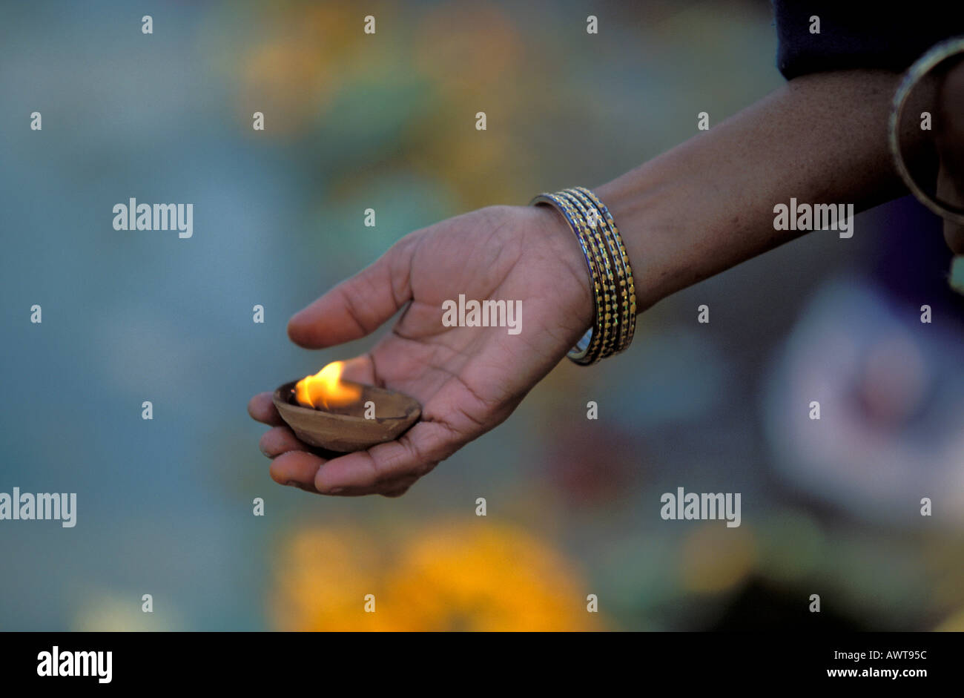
Question: What's the depth of the gold bangle at column 600, row 274 in this frame in mm? A rough figure will do.
Answer: 460 millimeters

Question: Give the true size of the gold bangle at column 600, row 274 along its longest axis. Report lengths in mm. A rough figure will do.
Answer: 65 millimeters

